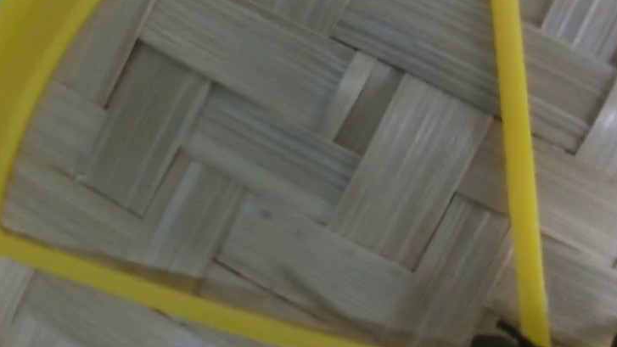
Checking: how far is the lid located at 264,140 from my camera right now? 130 millimetres
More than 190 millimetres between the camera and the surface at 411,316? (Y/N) N
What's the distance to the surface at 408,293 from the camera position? 126 millimetres
